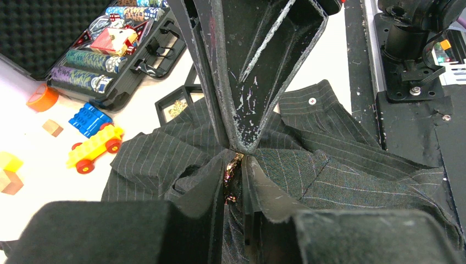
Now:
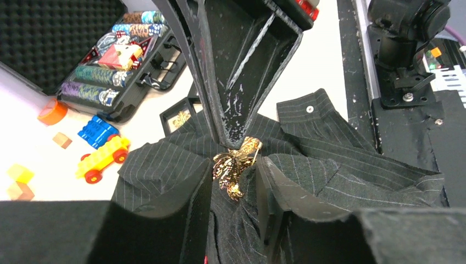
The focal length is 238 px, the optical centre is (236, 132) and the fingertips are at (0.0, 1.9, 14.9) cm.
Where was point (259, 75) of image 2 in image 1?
[276, 65]
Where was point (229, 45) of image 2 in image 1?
[243, 29]
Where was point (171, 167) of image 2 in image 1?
[168, 160]
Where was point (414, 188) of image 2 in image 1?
[410, 180]
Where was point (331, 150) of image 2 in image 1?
[333, 145]
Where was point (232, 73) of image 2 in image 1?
[245, 63]
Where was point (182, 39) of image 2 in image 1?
[184, 20]
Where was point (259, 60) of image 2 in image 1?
[276, 48]
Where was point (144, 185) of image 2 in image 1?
[140, 179]
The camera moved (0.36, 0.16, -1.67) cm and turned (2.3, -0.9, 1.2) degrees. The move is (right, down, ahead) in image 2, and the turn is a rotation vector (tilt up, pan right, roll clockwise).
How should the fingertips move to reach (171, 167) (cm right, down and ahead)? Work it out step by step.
In image 1: (168, 160)
Lens distortion: small
Corrected for the turn = (168, 160) rotated by (-2.3, 0.9, -1.2) degrees = (172, 171)
Shift in y = 171 - 167 = 4 px, too small to triangulate
Depth by eye ≈ 36.5 cm
Right of the camera = (x - centre x) * depth / focal length = (171 - 236) * 36.5 / 238 = -10.0 cm
Down from the camera = (y - centre y) * depth / focal length = (167 - 132) * 36.5 / 238 = 5.4 cm
Offset = (right, down, depth) - fingertips = (-10.0, 5.4, 36.5) - (0.0, 1.9, 14.9) = (-10.0, 3.5, 21.6) cm
Would the fingertips close on that exact spot? no
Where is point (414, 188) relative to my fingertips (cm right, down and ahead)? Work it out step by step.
In image 1: (410, 180)
Lens distortion: small
Corrected for the turn = (410, 180) rotated by (-2.3, 0.9, -1.2) degrees = (418, 187)
Shift in x = 418 - 414 = 4 px, too small to triangulate
Depth by eye ≈ 28.2 cm
Right of the camera ≈ 21.3 cm
Down from the camera ≈ 6.8 cm
Offset = (right, down, depth) - fingertips = (21.3, 6.8, 28.2) - (0.0, 1.9, 14.9) = (21.3, 4.9, 13.3) cm
Would the fingertips close on that exact spot? no
